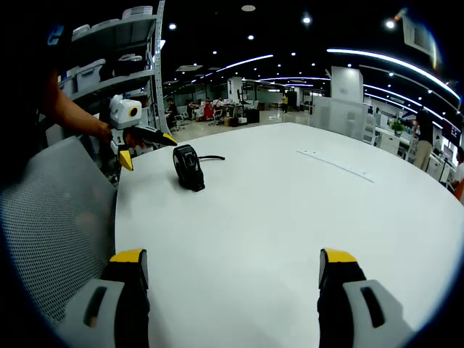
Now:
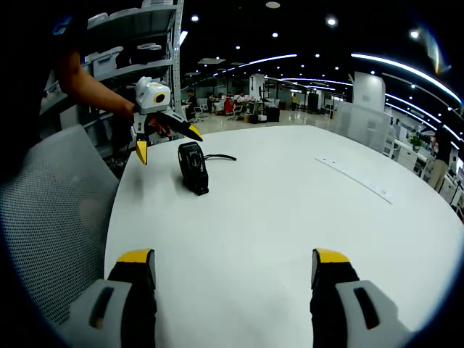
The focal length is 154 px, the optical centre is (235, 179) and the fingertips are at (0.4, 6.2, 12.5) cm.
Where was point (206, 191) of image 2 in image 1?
[203, 187]
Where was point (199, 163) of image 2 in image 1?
[194, 162]
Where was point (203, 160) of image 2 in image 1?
[197, 160]
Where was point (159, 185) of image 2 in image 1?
[157, 187]
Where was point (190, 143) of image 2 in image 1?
[184, 146]
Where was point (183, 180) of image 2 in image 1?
[179, 181]
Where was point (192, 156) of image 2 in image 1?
[188, 156]
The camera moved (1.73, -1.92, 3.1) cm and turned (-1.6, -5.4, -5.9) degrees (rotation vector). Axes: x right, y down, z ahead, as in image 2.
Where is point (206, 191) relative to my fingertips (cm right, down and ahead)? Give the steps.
Match in image 1: (203, 187)
Lens distortion: small
Corrected for the turn = (203, 187) rotated by (1.6, 5.4, 5.9) degrees = (217, 180)
Disparity in x = 217 − 206 = 11 px
Pixels from centre = 217 − 235 = -18 px
Depth = (focal length × move right − pixels from centre × move ahead) ÷ disparity = (154 × 1.73 − (-18) × 3.1) ÷ 11 = (266.42 − (-55.8)) ÷ 11 = 322.22 ÷ 11 = 29.3 cm
Right of the camera = (x − centre x) × depth ÷ focal length = (206 − 235) × 29.3 ÷ 154 = -5.5 cm
Down from the camera = (y − centre y) × depth ÷ focal length = (191 − 179) × 29.3 ÷ 154 = 2.3 cm
From the fingertips = (right, down, depth) − fingertips = (-5.5, 2.3, 29.3) − (0.4, 6.2, 12.5) = (-5.9, -3.9, 16.8) cm
Between the fingers? no
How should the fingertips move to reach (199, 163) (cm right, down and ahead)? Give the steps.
Match in image 1: (194, 162)
Lens distortion: small
Corrected for the turn = (194, 162) rotated by (1.6, 5.4, 5.9) degrees = (211, 155)
Disparity in x = 211 − 199 = 12 px
Pixels from centre = 211 − 235 = -24 px
Depth = (focal length × move right − pixels from centre × move ahead) ÷ disparity = (154 × 1.73 − (-24) × 3.1) ÷ 12 = (266.42 − (-74.4)) ÷ 12 = 340.82 ÷ 12 = 28.4 cm
Right of the camera ≈ -6.8 cm
Down from the camera ≈ -3.0 cm
From the fingertips = (right, down, depth) − fingertips = (-6.8, -3.0, 28.4) − (0.4, 6.2, 12.5) = (-7.2, -9.2, 15.9) cm
Between the fingers? no
